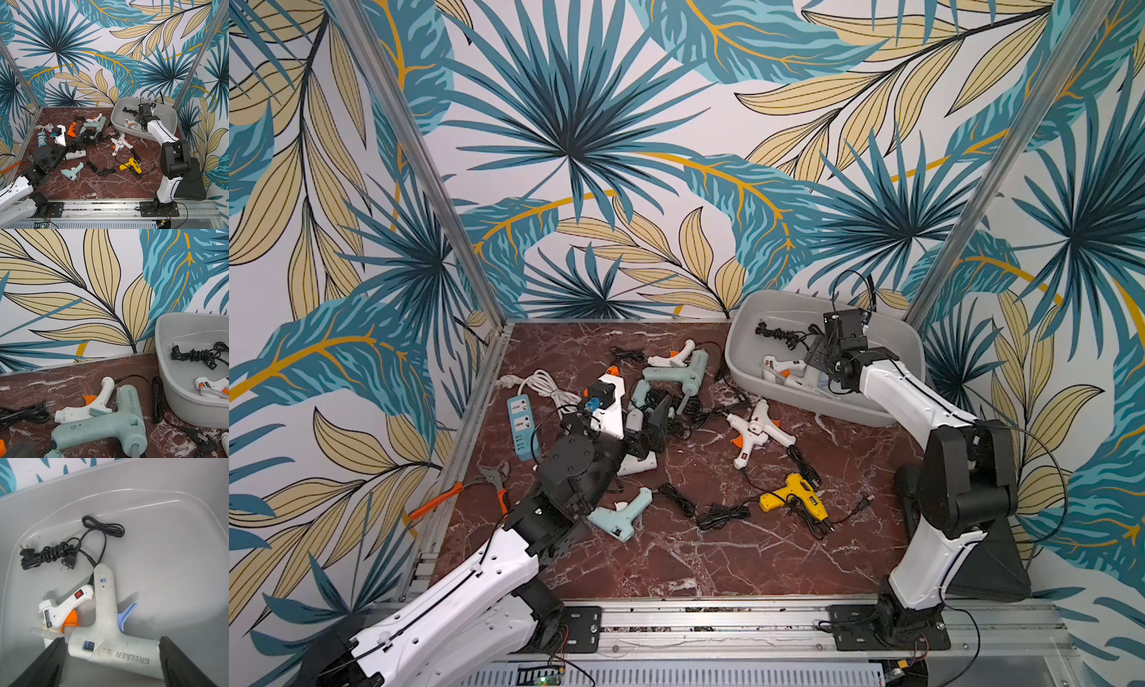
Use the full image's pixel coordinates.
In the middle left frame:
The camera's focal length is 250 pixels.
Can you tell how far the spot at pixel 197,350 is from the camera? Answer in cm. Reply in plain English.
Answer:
Measured from the camera, the spot at pixel 197,350 is 65.0 cm away.
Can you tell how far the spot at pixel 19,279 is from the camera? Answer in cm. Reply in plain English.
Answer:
Measured from the camera, the spot at pixel 19,279 is 53.2 cm away.
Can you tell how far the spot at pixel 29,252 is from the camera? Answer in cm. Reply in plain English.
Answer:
Measured from the camera, the spot at pixel 29,252 is 51.0 cm away.
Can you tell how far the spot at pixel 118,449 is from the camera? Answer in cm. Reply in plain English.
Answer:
Measured from the camera, the spot at pixel 118,449 is 45.6 cm away.
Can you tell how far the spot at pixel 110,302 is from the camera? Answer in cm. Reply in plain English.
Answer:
Measured from the camera, the spot at pixel 110,302 is 61.4 cm away.
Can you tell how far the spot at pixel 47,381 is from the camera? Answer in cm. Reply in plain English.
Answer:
Measured from the camera, the spot at pixel 47,381 is 58.1 cm away.
